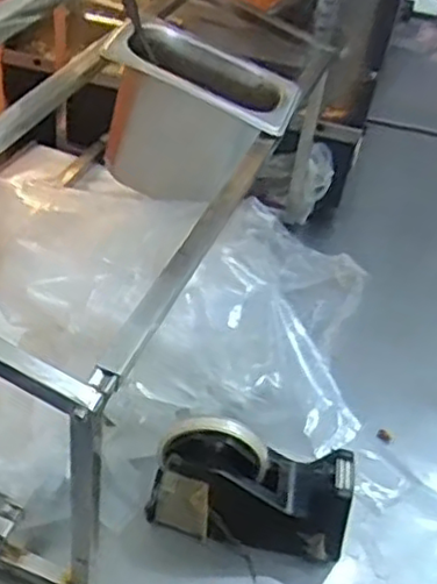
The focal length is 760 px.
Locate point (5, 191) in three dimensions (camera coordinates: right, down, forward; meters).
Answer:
(-0.190, -0.089, 0.677)

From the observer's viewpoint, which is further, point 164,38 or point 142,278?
point 164,38

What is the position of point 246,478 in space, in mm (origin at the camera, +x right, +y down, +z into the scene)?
(23, 148, 600)

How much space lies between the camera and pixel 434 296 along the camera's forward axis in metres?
0.955

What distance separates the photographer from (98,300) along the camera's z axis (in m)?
0.607

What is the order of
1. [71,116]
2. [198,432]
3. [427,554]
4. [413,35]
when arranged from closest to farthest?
[198,432]
[427,554]
[71,116]
[413,35]

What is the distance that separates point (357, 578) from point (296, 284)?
0.370 m

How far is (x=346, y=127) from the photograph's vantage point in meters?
0.977

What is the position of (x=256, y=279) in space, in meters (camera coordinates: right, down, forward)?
(0.038, -0.012, 0.778)

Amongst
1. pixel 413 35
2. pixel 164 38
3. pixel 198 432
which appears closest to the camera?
pixel 198 432

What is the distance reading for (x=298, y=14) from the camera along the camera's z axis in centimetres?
94.6

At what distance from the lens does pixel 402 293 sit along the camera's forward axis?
0.932m

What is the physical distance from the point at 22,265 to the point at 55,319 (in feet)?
0.240

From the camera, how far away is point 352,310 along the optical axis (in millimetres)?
870

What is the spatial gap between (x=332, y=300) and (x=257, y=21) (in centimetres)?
33.5

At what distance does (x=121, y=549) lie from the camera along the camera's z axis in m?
0.598

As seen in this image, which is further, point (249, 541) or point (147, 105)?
point (147, 105)

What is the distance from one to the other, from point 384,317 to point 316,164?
220 millimetres

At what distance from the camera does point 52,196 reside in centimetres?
68.2

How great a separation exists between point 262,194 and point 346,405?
36.8cm

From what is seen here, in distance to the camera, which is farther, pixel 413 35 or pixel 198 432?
pixel 413 35

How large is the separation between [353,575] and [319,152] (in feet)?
1.785

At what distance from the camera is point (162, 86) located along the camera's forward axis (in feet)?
2.275
